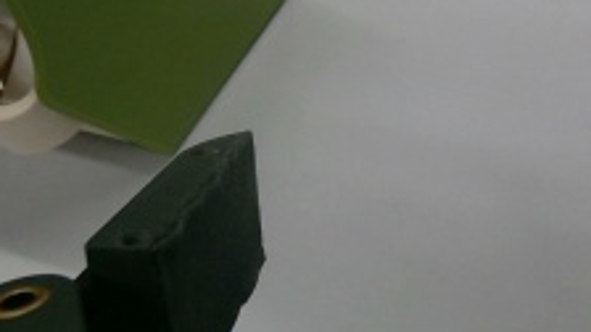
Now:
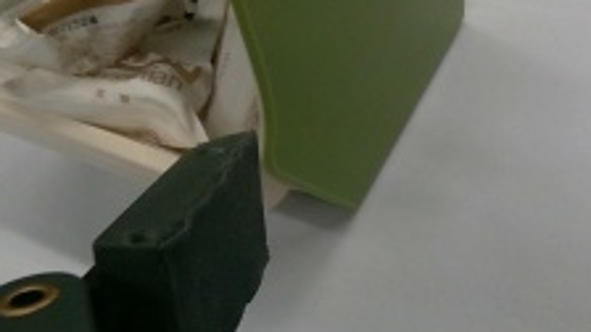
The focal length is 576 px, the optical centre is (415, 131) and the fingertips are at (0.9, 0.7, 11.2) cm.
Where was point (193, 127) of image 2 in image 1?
out of view
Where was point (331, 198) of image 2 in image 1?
[132, 139]
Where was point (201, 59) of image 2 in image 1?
[5, 18]
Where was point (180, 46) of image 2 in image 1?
out of view
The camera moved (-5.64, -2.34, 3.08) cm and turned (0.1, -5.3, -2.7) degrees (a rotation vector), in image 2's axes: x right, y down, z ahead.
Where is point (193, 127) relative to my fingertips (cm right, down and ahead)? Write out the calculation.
Same point in image 1: out of view, so can't triangulate
Estimated depth ~ 16.9 cm
Right of the camera = (x - centre x) * depth / focal length = (193 - 415) * 16.9 / 576 = -6.5 cm
Down from the camera = (y - centre y) * depth / focal length = (127 - 131) * 16.9 / 576 = -0.1 cm
From the fingertips = (right, down, depth) - fingertips = (-6.5, -0.1, 16.9) - (0.9, 0.7, 11.2) = (-7.4, -0.8, 5.7) cm
Between the fingers? no
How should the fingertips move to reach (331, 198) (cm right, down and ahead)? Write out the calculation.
Same point in image 1: (132, 139)
Lens distortion: small
Without the rotation = (132, 139) rotated by (-0.1, 5.3, 2.7) degrees = (195, 128)
Parallax in x = 195 - 331 = -136 px
Pixels from centre = 195 - 415 = -220 px
Depth = (focal length * move right - pixels from centre * move ahead) / parallax = (576 * (-5.64) - (-220) * 3.08) / (-136) = (-3248.64 - (-677.6)) / (-136) = -2571.04 / (-136) = 18.9 cm
Right of the camera = (x - centre x) * depth / focal length = (331 - 415) * 18.9 / 576 = -2.8 cm
Down from the camera = (y - centre y) * depth / focal length = (198 - 131) * 18.9 / 576 = 2.2 cm
From the fingertips = (right, down, depth) - fingertips = (-2.8, 2.2, 18.9) - (0.9, 0.7, 11.2) = (-3.7, 1.5, 7.7) cm
Between the fingers? no
